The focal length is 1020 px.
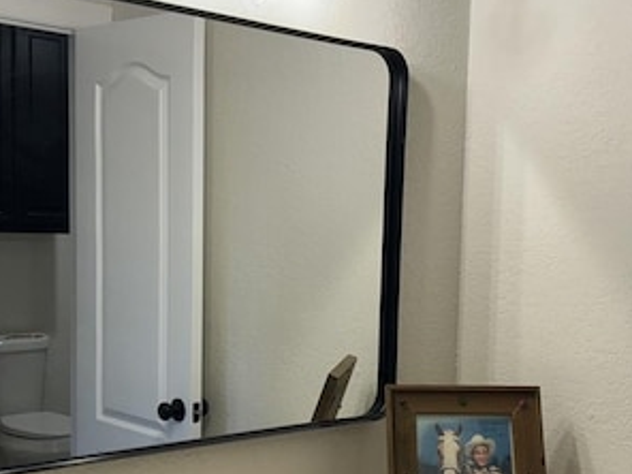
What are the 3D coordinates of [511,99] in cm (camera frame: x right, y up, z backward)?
(38, 27, -201)

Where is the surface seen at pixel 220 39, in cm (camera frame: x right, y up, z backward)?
(-16, 33, -171)

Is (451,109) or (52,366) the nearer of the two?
(52,366)

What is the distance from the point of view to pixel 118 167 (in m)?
1.59

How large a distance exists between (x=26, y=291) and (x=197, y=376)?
343 millimetres

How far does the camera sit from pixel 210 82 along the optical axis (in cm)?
171

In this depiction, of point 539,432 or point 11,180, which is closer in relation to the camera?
point 11,180

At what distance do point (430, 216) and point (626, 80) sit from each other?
46 centimetres

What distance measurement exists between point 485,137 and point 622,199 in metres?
0.33

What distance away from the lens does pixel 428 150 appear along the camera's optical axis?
2.05 metres

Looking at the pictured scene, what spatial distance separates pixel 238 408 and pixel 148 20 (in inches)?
26.1

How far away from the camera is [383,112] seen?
1.96m

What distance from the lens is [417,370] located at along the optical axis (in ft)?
6.70

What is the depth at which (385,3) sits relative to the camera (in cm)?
195

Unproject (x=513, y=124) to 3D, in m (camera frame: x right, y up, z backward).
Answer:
(0.38, 0.22, -2.01)

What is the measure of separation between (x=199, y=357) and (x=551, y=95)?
83 centimetres

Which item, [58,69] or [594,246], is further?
[594,246]

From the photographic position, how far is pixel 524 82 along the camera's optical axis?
199 cm

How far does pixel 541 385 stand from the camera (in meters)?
1.97

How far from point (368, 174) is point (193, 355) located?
51cm

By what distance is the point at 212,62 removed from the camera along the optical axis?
1.71m
